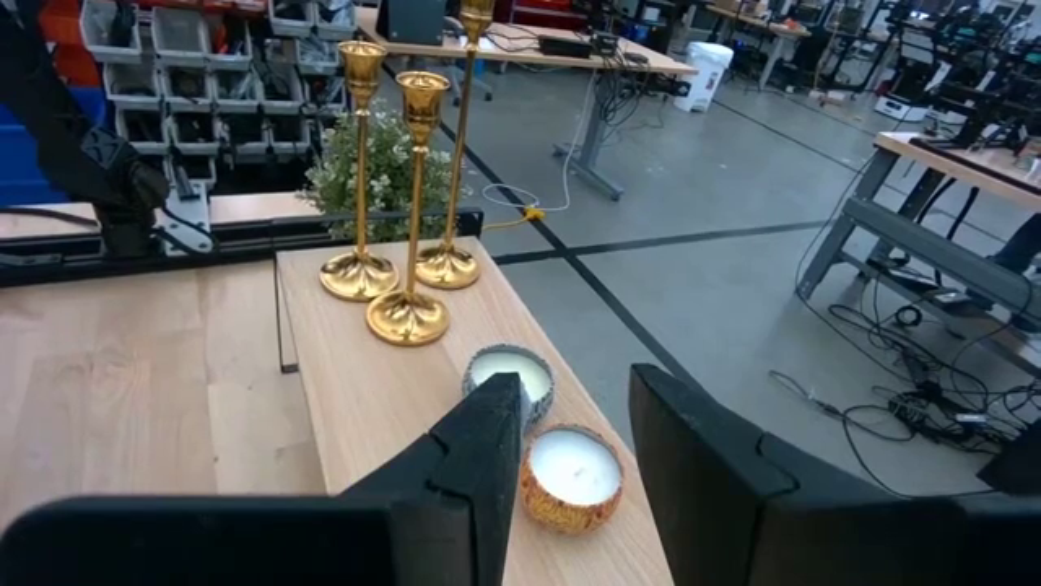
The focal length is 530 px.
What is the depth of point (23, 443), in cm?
44.1
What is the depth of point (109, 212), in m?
0.594
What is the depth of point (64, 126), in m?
0.496
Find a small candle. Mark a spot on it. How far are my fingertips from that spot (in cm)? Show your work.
Where the fingertips would meet: at (574, 386), depth ≈ 10.9 cm
Small candle: at (576, 469), depth ≈ 30.6 cm
Forward = object depth - fingertip depth = 30.6 - 10.9 = 19.7 cm
Right of the fingertips ≈ 2.1 cm
Down from the fingertips ≈ 8.2 cm
Total distance = sqrt(forward^2 + right^2 + down^2) = sqrt(19.7^2 + 2.1^2 + 8.2^2) = 21.4 cm
